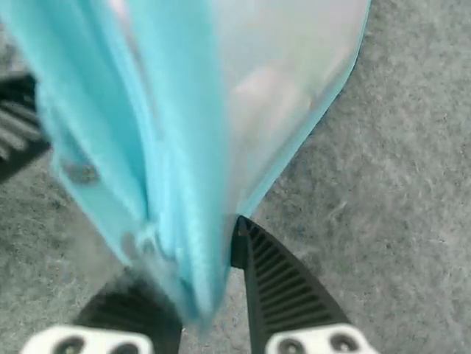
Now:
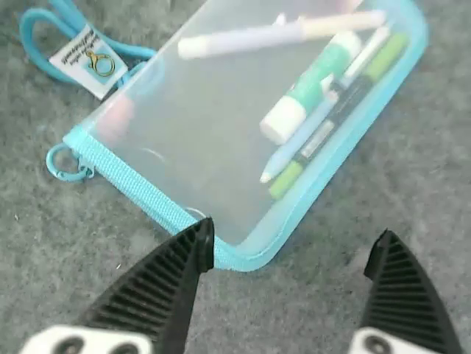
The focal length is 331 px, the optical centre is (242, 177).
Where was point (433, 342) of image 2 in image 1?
on the gripper
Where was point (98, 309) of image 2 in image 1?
on the gripper
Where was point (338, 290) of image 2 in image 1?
out of view
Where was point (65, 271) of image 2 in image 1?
hidden
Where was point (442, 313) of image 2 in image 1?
on the gripper
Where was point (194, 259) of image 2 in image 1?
on the gripper
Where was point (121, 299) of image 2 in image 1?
on the gripper
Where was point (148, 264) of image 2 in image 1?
on the gripper
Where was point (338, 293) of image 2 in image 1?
out of view
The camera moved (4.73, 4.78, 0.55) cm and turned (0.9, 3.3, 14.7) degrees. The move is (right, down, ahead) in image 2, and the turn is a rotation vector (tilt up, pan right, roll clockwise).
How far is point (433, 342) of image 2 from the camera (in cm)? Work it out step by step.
In image 1: it moves with the camera, so can't triangulate
Depth by eye ≈ 7.6 cm
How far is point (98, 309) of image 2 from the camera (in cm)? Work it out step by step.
In image 1: it moves with the camera, so can't triangulate
Depth by eye ≈ 8.3 cm
